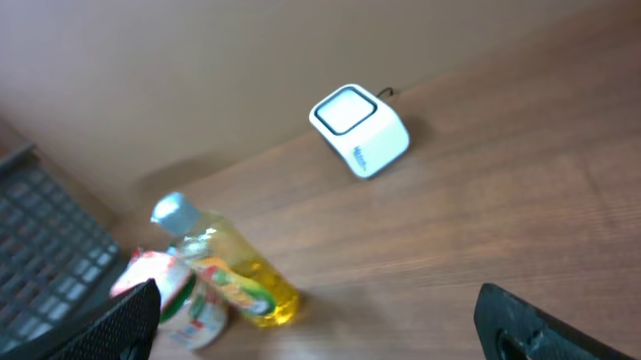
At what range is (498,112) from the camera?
1.320 ft

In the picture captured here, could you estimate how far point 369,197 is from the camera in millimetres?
412

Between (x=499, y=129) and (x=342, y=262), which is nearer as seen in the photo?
(x=342, y=262)

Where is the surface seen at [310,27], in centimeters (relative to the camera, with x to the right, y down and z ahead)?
(-1.7, -25.6, 54.8)

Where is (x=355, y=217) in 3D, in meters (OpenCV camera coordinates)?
(0.043, 0.045, 0.397)

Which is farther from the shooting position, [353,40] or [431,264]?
[353,40]

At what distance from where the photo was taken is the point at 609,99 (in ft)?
1.065

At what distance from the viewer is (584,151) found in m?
0.294

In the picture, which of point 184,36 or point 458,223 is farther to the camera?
point 184,36

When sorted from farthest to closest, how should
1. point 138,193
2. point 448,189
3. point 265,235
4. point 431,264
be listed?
point 138,193, point 265,235, point 448,189, point 431,264

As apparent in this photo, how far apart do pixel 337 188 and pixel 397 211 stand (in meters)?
0.120

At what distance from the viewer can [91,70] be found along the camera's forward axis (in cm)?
68.6

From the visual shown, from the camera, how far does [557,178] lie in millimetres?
288

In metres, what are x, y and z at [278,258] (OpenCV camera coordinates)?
(-0.054, 0.100, 0.415)

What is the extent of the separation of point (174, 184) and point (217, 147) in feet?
0.686

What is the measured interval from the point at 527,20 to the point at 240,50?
0.469 meters

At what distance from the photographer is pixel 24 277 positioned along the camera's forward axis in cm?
50.3

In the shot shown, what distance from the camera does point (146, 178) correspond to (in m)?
0.887

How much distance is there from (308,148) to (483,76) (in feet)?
1.027

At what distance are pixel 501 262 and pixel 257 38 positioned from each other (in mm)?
516

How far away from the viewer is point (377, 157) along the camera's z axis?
17.02 inches

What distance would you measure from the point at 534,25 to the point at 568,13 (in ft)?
0.139

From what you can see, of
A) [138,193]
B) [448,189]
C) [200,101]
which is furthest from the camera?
[138,193]
